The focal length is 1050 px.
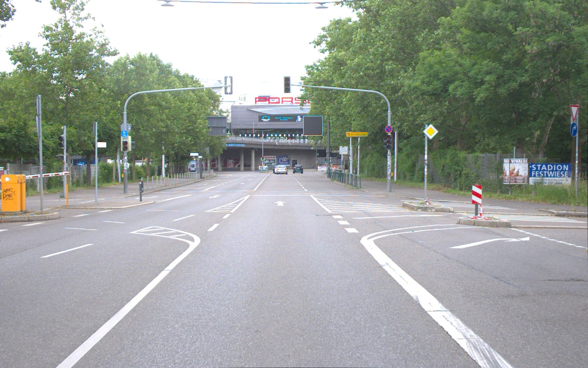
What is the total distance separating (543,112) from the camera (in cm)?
5074

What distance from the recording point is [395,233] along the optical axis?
23222mm

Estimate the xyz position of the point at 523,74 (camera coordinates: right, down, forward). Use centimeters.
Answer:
(1057, -476, 4788)

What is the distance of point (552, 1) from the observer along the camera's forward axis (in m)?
44.7

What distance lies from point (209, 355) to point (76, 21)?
55867mm

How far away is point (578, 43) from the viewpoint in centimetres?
5014

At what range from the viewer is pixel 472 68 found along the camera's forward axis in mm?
48136

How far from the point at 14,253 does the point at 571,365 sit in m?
12.5

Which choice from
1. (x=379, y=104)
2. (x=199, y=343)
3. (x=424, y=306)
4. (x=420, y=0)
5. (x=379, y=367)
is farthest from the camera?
(x=379, y=104)

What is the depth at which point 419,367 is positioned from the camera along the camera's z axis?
8.05 m

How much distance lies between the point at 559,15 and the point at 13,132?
26.2 metres

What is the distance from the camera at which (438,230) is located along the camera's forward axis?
2486 centimetres

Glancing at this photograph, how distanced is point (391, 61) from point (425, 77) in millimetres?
4739

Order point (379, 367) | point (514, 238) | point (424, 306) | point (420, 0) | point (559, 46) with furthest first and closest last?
point (420, 0) > point (559, 46) > point (514, 238) > point (424, 306) > point (379, 367)

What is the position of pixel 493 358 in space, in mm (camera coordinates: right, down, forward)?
(1609, 1408, 8388)

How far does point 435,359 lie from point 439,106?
52500 millimetres

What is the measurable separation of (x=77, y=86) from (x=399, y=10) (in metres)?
20.4

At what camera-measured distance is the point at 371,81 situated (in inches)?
2637

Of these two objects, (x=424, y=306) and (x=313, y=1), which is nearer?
(x=424, y=306)

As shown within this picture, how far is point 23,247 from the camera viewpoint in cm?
1978

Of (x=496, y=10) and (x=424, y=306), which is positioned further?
(x=496, y=10)

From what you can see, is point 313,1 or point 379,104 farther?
point 379,104

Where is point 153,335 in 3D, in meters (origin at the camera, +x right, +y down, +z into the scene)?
(-1.23, 1.37, 9.34)
